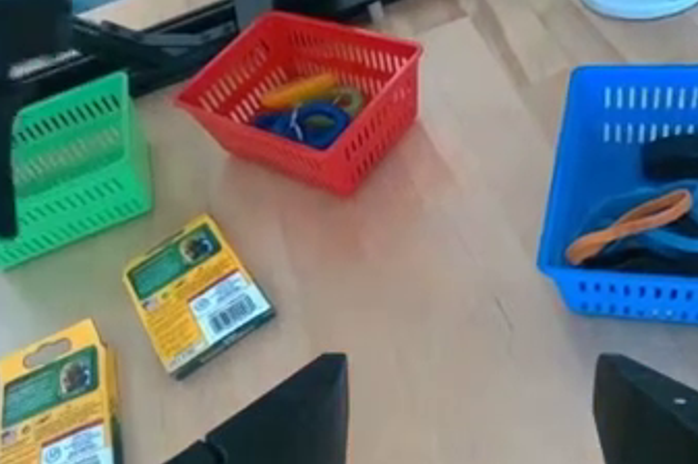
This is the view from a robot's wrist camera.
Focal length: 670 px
Work out how far left or right the blue plastic tray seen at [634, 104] is from the claw.
=> Right 12.0 cm.
Going 60 cm along the direction the fingers point: short of the blue plastic tray still?
=> No.
wrist camera vertical offset from the tool axis to the blue plastic tray
=> Up 0.6 cm.
